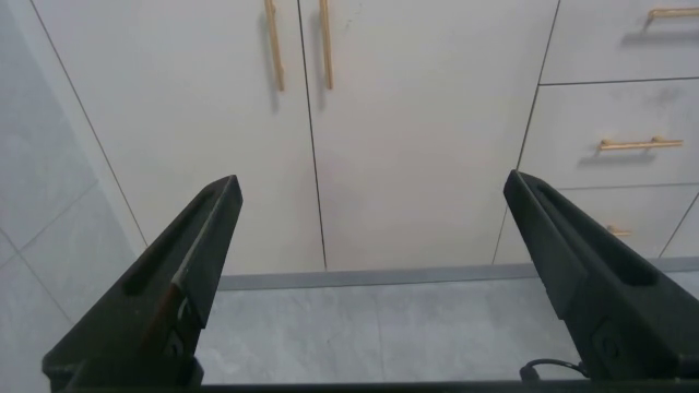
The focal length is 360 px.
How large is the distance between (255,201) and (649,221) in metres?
0.898

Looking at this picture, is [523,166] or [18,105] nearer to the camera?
[18,105]

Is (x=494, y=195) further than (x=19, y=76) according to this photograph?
Yes

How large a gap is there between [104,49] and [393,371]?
2.767 feet

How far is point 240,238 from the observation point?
2.672 ft

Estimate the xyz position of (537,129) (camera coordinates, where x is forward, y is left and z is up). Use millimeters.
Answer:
(673, -356, 137)

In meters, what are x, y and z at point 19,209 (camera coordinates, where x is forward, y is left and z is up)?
(0.535, 0.505, -0.011)

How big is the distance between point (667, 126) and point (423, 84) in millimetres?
490

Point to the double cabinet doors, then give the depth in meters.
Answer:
(295, 132), 0.661 meters

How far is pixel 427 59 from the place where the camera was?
0.590m

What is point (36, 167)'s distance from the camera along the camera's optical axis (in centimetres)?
56.5

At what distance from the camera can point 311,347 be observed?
87.3 centimetres

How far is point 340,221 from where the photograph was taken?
794 mm

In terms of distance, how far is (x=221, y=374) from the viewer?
825 mm

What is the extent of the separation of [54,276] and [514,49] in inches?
33.98

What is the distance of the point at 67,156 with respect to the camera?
0.624 metres

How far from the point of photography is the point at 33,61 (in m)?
0.558

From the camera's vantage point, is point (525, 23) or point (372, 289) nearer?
point (525, 23)
